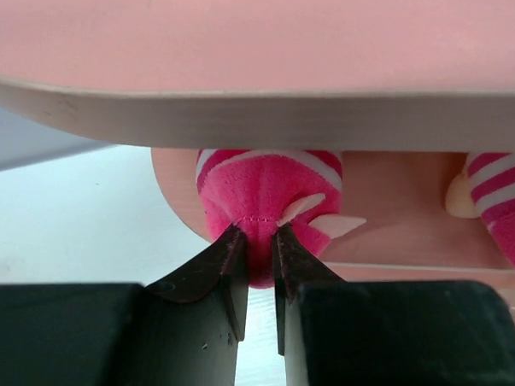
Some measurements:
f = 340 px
From the end effector fingertips to the magenta-striped doll at 258,190 it is 1.0 inches.
